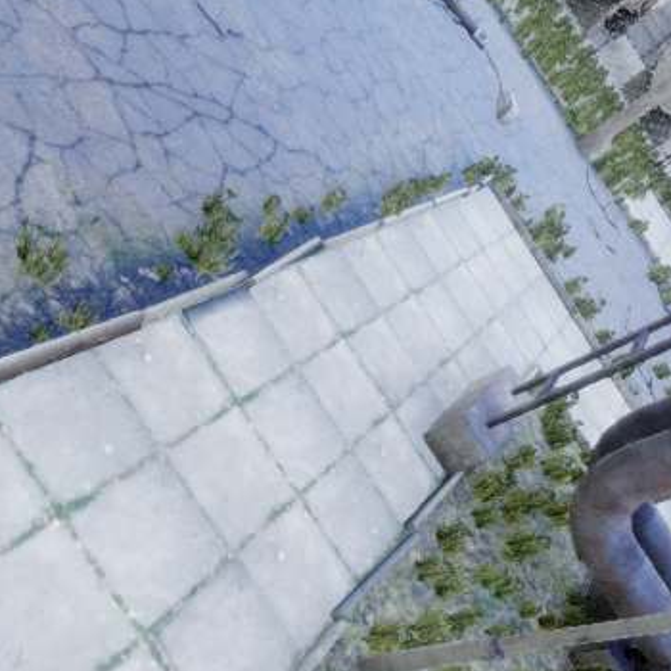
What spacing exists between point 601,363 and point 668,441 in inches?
273

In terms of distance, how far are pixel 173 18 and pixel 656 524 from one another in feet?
27.1

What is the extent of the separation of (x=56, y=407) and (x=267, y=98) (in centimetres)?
566

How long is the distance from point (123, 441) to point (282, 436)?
1.66 meters

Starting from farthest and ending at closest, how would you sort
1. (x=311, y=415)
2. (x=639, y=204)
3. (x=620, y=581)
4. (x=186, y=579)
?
(x=639, y=204) > (x=620, y=581) > (x=311, y=415) > (x=186, y=579)

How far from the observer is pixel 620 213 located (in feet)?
65.6

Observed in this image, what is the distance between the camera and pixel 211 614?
4.14m

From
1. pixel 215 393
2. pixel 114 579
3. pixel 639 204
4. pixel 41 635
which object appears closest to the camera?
pixel 41 635

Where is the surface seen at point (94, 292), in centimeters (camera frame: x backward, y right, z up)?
(-495, -198, 33)

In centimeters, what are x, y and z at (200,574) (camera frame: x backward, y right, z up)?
(-429, -102, -180)

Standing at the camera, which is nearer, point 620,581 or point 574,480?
point 620,581

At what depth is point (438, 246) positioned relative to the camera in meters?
10.1

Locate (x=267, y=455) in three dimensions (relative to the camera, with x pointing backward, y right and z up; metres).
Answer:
(-5.39, -0.63, -1.10)

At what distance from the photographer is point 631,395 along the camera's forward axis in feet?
41.8

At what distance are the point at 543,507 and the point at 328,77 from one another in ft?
22.9

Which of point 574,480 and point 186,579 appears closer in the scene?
point 186,579

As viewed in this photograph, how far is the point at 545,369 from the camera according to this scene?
35.3 feet

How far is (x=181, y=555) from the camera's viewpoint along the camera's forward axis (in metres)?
4.26

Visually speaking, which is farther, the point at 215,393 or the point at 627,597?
the point at 627,597

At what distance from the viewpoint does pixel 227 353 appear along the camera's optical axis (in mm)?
5626

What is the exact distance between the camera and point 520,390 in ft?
26.0

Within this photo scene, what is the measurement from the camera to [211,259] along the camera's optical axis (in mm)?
5771

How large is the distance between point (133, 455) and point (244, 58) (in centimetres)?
607
